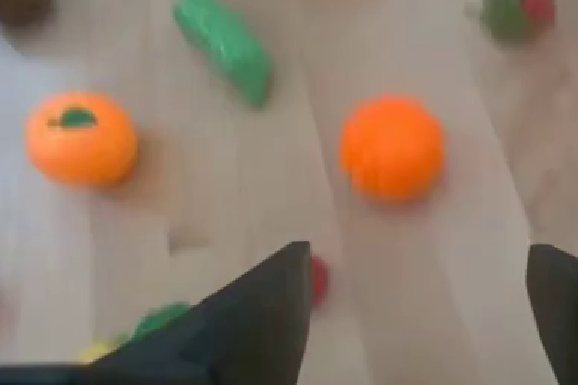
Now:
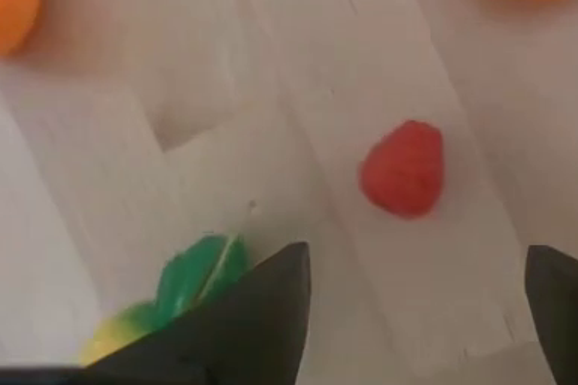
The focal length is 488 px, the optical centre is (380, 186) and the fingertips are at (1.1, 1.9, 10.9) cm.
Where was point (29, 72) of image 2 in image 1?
[112, 199]
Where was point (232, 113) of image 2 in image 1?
[216, 240]
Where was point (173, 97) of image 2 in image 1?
[186, 224]
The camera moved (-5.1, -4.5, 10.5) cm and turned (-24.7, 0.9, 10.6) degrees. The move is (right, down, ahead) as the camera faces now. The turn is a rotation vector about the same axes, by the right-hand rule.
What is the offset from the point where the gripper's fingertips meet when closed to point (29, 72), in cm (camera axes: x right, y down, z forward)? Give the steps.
Match in image 1: (112, 199)
Lens distortion: too large to triangulate
Depth by eye ≈ 16.8 cm
Right of the camera ≈ -12.3 cm
Down from the camera ≈ -3.9 cm
Offset = (right, down, depth) - fingertips = (-12.3, -3.9, 16.8) - (1.1, 1.9, 10.9) = (-13.4, -5.8, 5.9) cm
Between the fingers? no
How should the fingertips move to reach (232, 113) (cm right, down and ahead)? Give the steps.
Match in image 1: (216, 240)
Lens distortion: small
Corrected for the turn = (216, 240) rotated by (24.7, -0.9, -10.6) degrees = (195, 57)
Shift in y = 57 - 113 = -56 px
Pixels from centre = 57 - 186 = -129 px
Depth = (focal length · move down - pixels from centre · move ahead) / shift = (488 · (-4.5) - (-129) · 10.5) / (-56) = (-2196 - (-1354.5)) / (-56) = -841.5 / (-56) = 15.0 cm
Right of the camera = (x - centre x) · depth / focal length = (232 - 380) · 15.0 / 488 = -4.5 cm
Down from the camera = (y - centre y) · depth / focal length = (113 - 186) · 15.0 / 488 = -2.2 cm
Offset = (right, down, depth) - fingertips = (-4.5, -2.2, 15.0) - (1.1, 1.9, 10.9) = (-5.6, -4.1, 4.1) cm
Between the fingers? no
